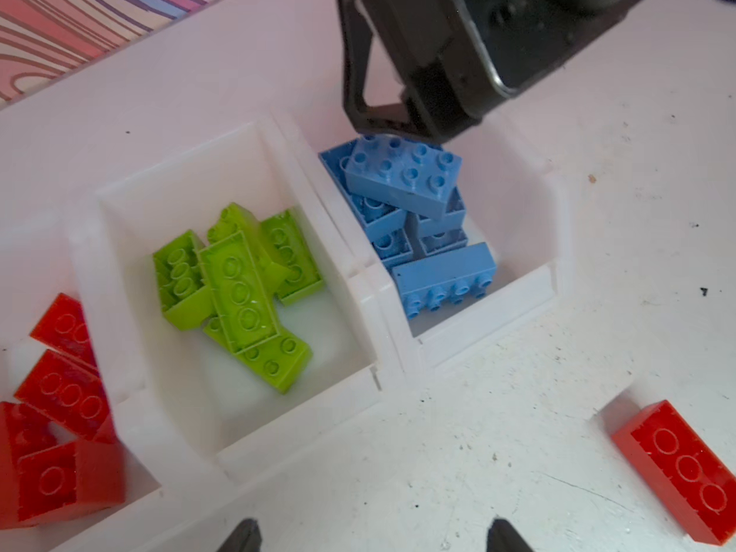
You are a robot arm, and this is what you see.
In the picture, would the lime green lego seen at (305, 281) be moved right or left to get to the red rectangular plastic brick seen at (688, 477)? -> Right.
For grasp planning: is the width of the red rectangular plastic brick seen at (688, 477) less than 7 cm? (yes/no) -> Yes.
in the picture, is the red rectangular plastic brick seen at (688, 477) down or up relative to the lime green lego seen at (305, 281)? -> Down.
